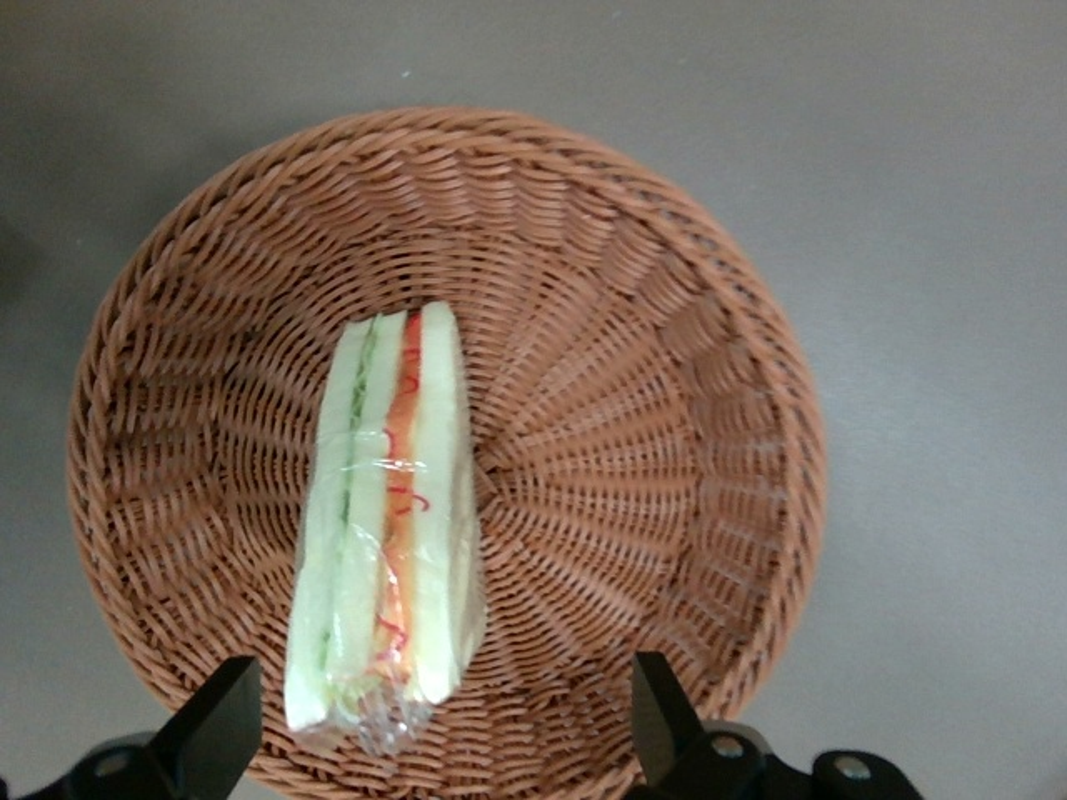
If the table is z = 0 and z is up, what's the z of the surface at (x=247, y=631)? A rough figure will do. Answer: 22 mm
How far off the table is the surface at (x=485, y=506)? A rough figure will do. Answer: 18 mm
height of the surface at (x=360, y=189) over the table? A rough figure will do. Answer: 39 mm
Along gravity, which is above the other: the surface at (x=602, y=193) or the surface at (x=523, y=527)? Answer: the surface at (x=602, y=193)
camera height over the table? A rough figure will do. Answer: 292 mm
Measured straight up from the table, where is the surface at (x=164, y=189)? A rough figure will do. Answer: 0 mm
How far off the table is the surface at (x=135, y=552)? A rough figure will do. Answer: 45 mm
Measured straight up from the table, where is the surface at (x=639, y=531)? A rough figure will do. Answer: 17 mm
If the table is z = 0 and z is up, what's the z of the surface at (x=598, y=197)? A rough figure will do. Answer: 53 mm
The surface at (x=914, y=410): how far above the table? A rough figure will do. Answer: 0 mm
